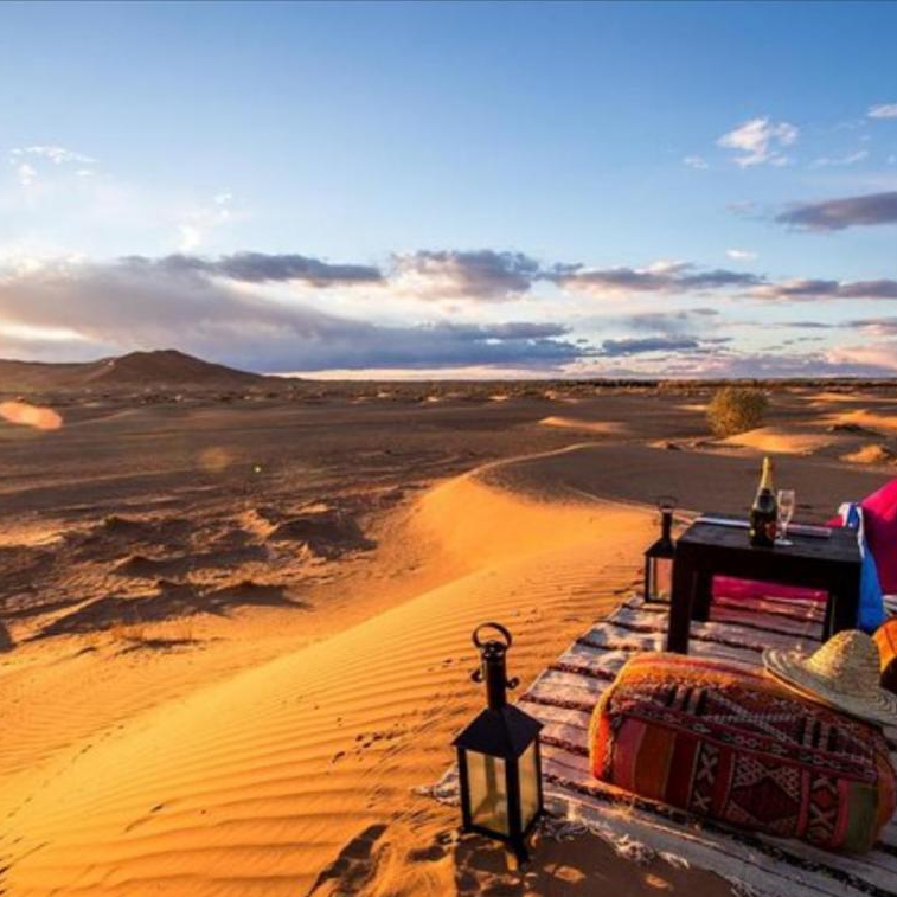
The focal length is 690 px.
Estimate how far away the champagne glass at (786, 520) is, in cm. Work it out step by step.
Edge pixels: (781, 489), (782, 544)
Physical size ≈ 36.8 cm
Size in pixels = √((782 - 781)² + (544 - 489)²) = 55 px
Distance = focal length · physical size / size in pixels = 690 · 36.8 / 55 = 461.7 cm
